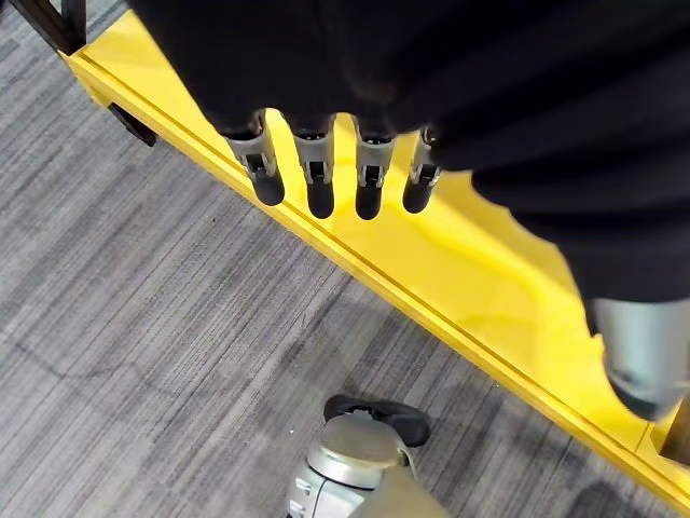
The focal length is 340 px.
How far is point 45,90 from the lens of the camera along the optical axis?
0.63 meters

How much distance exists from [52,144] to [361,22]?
0.81 meters

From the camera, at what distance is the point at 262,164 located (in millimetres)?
141

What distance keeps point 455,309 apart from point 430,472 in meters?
0.33

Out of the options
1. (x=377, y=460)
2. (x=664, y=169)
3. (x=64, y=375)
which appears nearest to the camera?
(x=664, y=169)

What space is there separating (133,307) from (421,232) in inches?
19.55

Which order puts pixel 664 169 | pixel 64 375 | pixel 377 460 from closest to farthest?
pixel 664 169
pixel 377 460
pixel 64 375

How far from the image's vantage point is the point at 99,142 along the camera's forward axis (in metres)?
0.61

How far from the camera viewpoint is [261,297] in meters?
0.59

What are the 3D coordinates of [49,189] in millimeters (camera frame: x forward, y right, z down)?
(593, -539, -159)

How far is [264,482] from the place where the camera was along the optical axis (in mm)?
548

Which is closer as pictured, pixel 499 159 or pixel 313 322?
pixel 499 159

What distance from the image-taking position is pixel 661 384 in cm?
9.7

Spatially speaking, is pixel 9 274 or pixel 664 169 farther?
pixel 9 274

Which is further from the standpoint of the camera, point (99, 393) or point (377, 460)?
point (99, 393)

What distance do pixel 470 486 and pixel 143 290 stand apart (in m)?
0.64

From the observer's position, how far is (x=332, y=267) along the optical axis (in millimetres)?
609

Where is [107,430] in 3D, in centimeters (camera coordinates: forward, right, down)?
(54.1, -39.6, 24.5)

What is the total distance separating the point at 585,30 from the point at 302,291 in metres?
0.57

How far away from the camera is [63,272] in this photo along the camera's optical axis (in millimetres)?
572

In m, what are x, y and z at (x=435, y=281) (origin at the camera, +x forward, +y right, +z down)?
(0.402, 0.100, 0.003)

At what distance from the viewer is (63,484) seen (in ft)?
1.72

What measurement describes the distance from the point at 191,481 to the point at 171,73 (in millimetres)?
593
